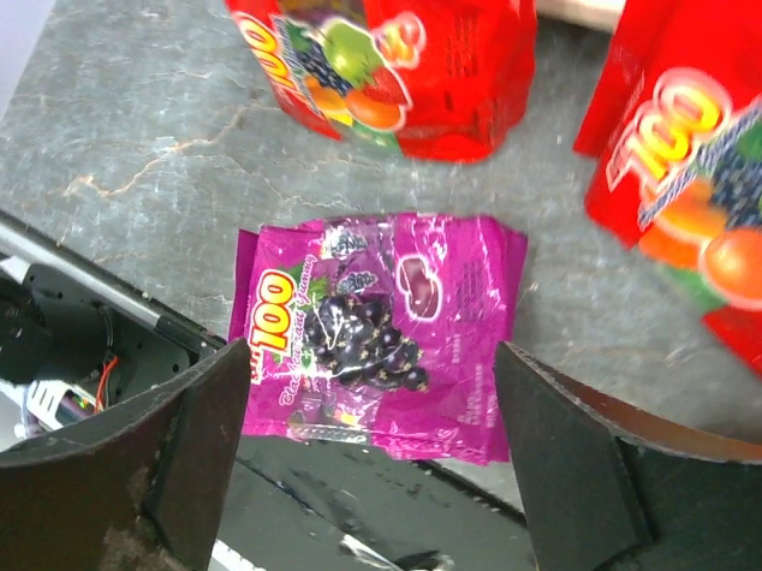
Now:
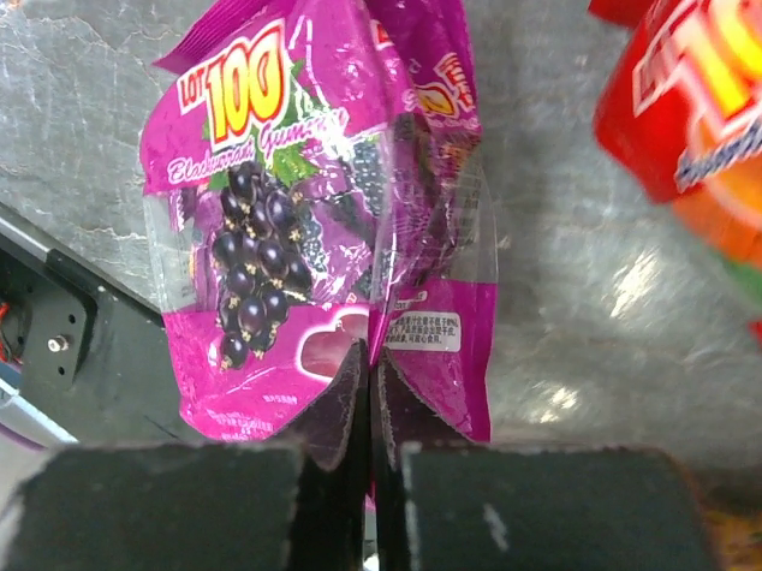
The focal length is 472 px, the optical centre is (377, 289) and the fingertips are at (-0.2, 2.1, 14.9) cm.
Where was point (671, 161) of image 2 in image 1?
[634, 213]
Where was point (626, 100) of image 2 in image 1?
[604, 184]
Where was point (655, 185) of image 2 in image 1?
[627, 233]
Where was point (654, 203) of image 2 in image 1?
[628, 249]
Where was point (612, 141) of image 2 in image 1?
[597, 212]
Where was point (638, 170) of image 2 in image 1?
[615, 226]
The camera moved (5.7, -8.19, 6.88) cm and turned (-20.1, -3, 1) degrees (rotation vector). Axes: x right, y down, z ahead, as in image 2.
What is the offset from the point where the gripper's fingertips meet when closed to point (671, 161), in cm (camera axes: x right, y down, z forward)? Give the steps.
Same point in image 1: (634, 213)
Lens distortion: small
Without the rotation = (634, 213) rotated by (20.1, 3, -1) degrees = (702, 13)
Shift in y = 13 − 161 = -148 px
Pixels from centre = 13 − 289 = -276 px
Depth = (focal length × move down − pixels from centre × move ahead) ÷ shift = (472 × (-8.19) − (-276) × 6.88) ÷ (-148) = (-3865.68 − (-1898.88)) ÷ (-148) = -1966.8 ÷ (-148) = 13.3 cm
Right of the camera = (x − centre x) × depth ÷ focal length = (671 − 377) × 13.3 ÷ 472 = 8.3 cm
Down from the camera = (y − centre y) × depth ÷ focal length = (161 − 289) × 13.3 ÷ 472 = -3.6 cm
From the fingertips = (right, down, depth) − fingertips = (8.3, -3.6, 13.3) − (-0.2, 2.1, 14.9) = (8.5, -5.7, -1.6) cm
Between the fingers? no
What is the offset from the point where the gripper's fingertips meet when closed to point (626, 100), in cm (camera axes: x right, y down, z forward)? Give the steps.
Same point in image 1: (604, 184)
Lens distortion: small
Without the rotation = (604, 184) rotated by (20.1, 3, -1) degrees = (672, -26)
Shift in y = -26 − 100 = -126 px
Pixels from centre = -26 − 289 = -315 px
Depth = (focal length × move down − pixels from centre × move ahead) ÷ shift = (472 × (-8.19) − (-315) × 6.88) ÷ (-126) = (-3865.68 − (-2167.2)) ÷ (-126) = -1698.48 ÷ (-126) = 13.5 cm
Right of the camera = (x − centre x) × depth ÷ focal length = (626 − 377) × 13.5 ÷ 472 = 7.1 cm
Down from the camera = (y − centre y) × depth ÷ focal length = (100 − 289) × 13.5 ÷ 472 = -5.4 cm
From the fingertips = (right, down, depth) − fingertips = (7.1, -5.4, 13.5) − (-0.2, 2.1, 14.9) = (7.3, -7.5, -1.4) cm
Between the fingers? no
